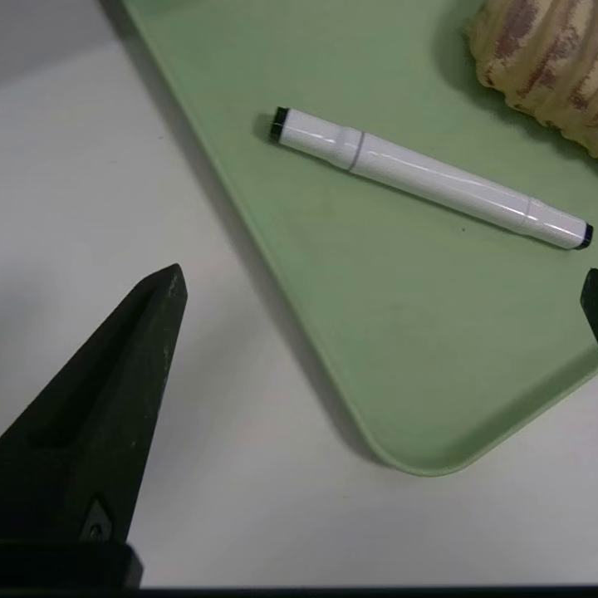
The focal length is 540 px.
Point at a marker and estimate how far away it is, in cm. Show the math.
Pixel: (429, 177)
Opposite edges: (272, 121), (590, 238)
Span in pixels = √((590 − 272)² + (238 − 121)²) = 339 px
True span ≈ 15.0 cm
Depth = focal length × true span ÷ span in pixels = 540 × 15.0 ÷ 339 = 23.9 cm
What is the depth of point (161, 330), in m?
0.104
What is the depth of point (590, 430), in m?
0.253
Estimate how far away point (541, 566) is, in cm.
24.0
